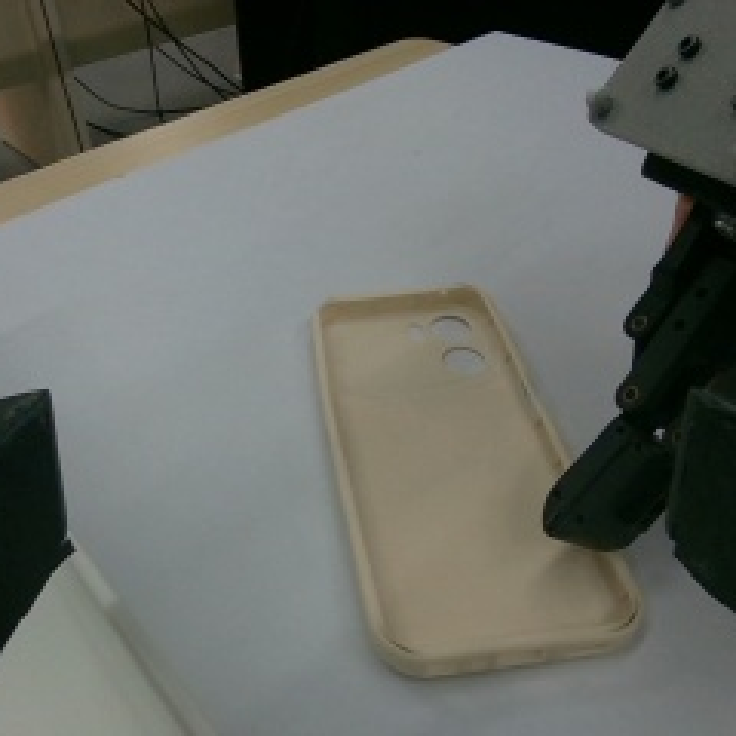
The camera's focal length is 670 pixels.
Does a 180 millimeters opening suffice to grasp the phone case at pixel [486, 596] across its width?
Yes
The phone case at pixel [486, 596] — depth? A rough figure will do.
About 21 centimeters
